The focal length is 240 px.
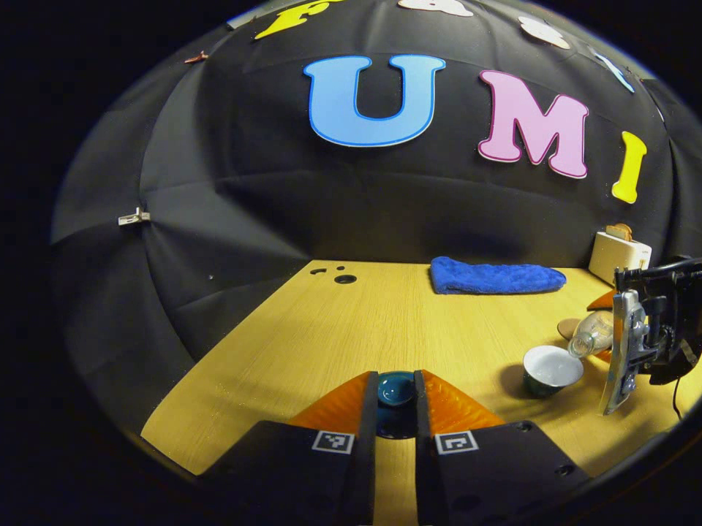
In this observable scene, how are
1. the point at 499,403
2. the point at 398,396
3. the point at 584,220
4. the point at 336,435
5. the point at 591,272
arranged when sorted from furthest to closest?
the point at 591,272 > the point at 584,220 > the point at 499,403 > the point at 398,396 > the point at 336,435

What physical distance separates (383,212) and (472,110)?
0.370m

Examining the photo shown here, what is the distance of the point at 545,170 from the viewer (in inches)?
15.81

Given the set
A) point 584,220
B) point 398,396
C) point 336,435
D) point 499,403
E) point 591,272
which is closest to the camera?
point 336,435

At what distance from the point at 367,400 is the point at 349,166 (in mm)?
528

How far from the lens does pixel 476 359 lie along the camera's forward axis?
26.6 centimetres

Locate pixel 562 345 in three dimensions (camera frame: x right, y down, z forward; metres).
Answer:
(0.325, 0.151, 0.238)

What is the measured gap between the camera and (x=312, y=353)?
1.031ft

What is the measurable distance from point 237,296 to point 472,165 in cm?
74.2

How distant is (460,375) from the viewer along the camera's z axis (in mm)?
242

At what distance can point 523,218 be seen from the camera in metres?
0.488

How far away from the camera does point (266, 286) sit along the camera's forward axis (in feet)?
2.273

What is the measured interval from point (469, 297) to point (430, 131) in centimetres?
43.1

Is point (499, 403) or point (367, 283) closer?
point (499, 403)

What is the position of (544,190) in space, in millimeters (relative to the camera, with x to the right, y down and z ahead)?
(484, -224, 430)

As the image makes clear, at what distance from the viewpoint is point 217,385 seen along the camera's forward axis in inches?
9.26

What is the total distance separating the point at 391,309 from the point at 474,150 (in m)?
0.445

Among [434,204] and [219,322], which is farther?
[219,322]

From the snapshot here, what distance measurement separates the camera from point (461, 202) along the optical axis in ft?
1.678

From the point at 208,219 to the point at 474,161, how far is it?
0.698 meters

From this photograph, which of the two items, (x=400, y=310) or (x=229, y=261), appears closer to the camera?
(x=400, y=310)

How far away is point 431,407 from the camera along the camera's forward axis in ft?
0.283

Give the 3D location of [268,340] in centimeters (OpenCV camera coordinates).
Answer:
(-13.7, 13.7, 34.3)
